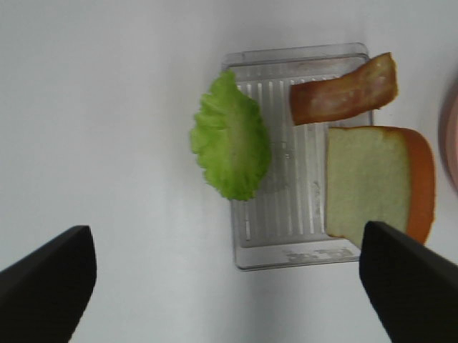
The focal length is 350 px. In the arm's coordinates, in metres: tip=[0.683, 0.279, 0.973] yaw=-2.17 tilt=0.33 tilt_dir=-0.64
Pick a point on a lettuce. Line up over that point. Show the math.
Lettuce: at (230, 137)
Where the gripper would land: (220, 188)
Error right in the picture ≈ 0.009 m
Error up in the picture ≈ 0.042 m
Picture right, in the arm's axes = (cos(yaw), sin(yaw)) = (cos(-2.17), sin(-2.17)) = (-0.564, -0.826)
Picture up, in the arm's axes = (-sin(yaw), cos(yaw)) = (0.826, -0.564)
Move = error right × picture right + error up × picture up = 0.009 × (-0.564, -0.826) + 0.042 × (0.826, -0.564) = (0.030, -0.031) m
Target = tip + move = (0.683, 0.279) + (0.030, -0.031) = (0.713, 0.248) m
Length of the move = √(0.030² + (-0.031)²) = 0.043 m
Already lined up (within 0.02 m)? 0.043 ≥ 0.02, so no
